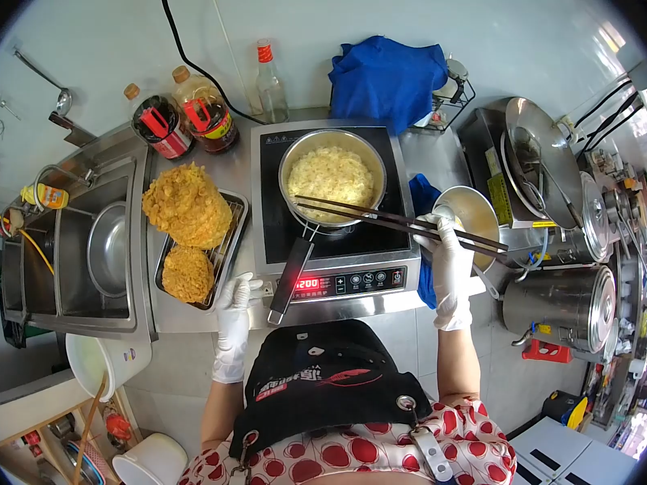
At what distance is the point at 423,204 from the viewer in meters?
0.620

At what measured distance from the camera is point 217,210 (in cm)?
49.3

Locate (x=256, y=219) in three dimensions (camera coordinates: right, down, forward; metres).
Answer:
(-0.140, -0.048, 0.505)

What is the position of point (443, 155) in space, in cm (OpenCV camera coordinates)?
(44.3, -32.4, 80.1)

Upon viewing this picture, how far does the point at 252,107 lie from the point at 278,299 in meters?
0.557

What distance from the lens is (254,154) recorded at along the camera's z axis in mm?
523

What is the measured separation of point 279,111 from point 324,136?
0.265 metres

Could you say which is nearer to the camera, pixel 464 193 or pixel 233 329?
pixel 233 329

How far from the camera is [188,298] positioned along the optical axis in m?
0.521

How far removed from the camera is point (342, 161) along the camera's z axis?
46.6 cm

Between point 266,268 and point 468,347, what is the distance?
40.5cm

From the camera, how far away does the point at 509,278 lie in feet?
4.163

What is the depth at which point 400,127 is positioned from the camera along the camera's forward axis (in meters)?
0.588

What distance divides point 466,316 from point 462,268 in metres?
0.078

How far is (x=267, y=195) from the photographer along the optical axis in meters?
0.516

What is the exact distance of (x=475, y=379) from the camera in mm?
317

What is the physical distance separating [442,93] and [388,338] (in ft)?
4.135

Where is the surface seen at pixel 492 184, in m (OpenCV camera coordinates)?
(0.552, -0.196, 0.662)

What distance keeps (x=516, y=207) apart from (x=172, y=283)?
0.989 m
